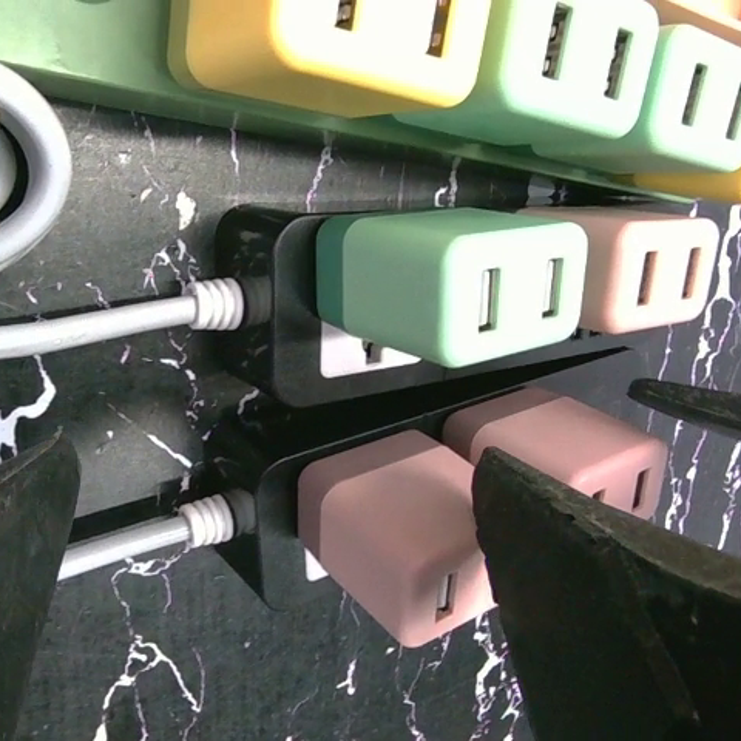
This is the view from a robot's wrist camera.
If the green power strip at pixel <85, 47> and the free white outlet at pixel <352, 355> traded places, would the green power strip at pixel <85, 47> then be on the left or right of the free white outlet at pixel <352, 355> in the photo?
right
In normalised coordinates running from -1 at the left edge to +1 at the right edge, is the green power strip at pixel <85, 47>'s horizontal coordinate negative or positive?
negative
